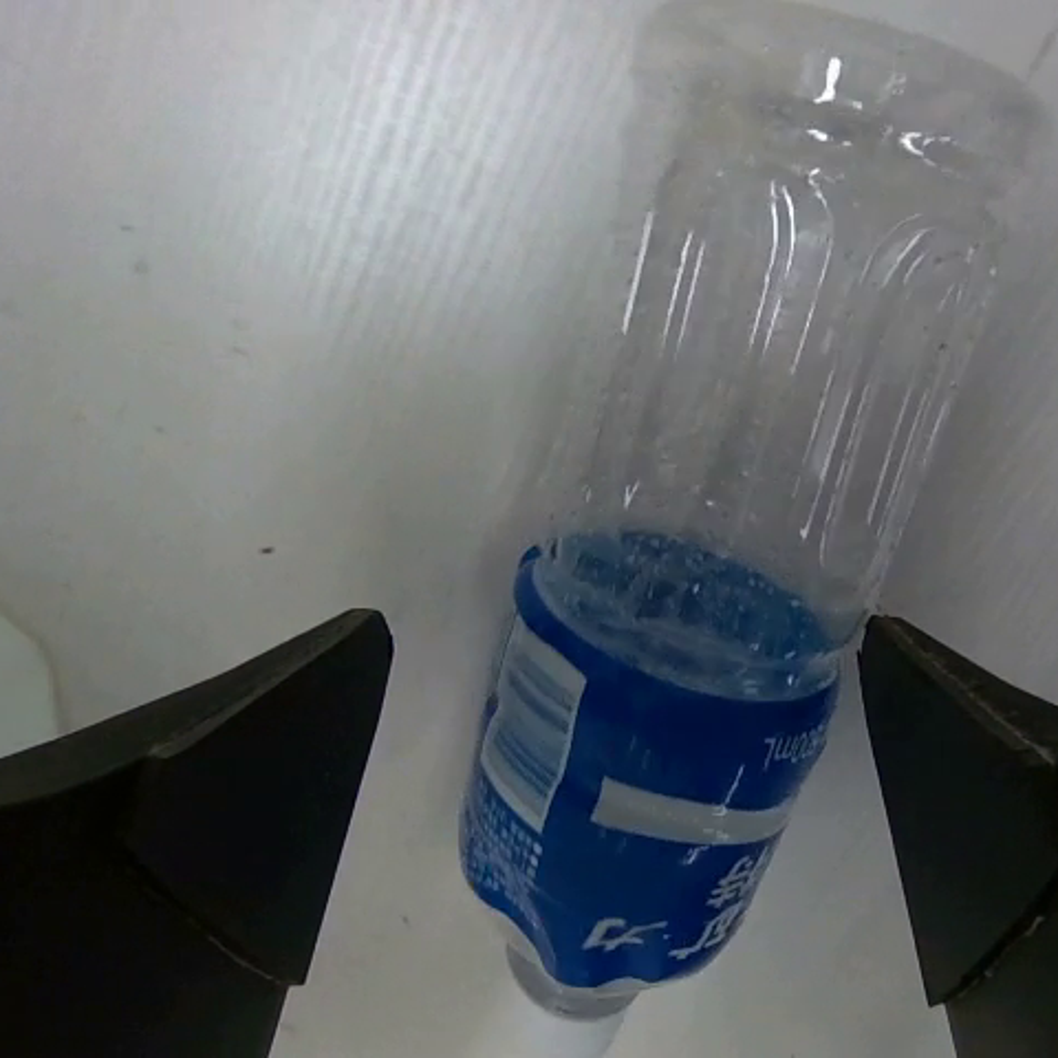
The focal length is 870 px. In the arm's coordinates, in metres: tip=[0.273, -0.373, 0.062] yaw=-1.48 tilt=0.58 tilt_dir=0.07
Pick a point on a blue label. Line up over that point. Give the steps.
Blue label: pixel (631, 794)
Spot straight below the gripper: (620, 634)
Error right in the picture ≈ 0.002 m
Error up in the picture ≈ -0.019 m
Picture right, in the arm's axes = (cos(yaw), sin(yaw)) = (cos(-1.48), sin(-1.48)) = (0.091, -0.996)
Picture up, in the arm's axes = (-sin(yaw), cos(yaw)) = (0.996, 0.091)
Move = error right × picture right + error up × picture up = 0.002 × (0.091, -0.996) + (-0.019) × (0.996, 0.091) = (-0.019, -0.004) m
Goal = tip + move = (0.273, -0.373) + (-0.019, -0.004) = (0.254, -0.377) m
Length of the move = √((-0.019)² + (-0.004)²) = 0.019 m
Lined up to begin with (within 0.02 m)? 0.019 < 0.02, so yes
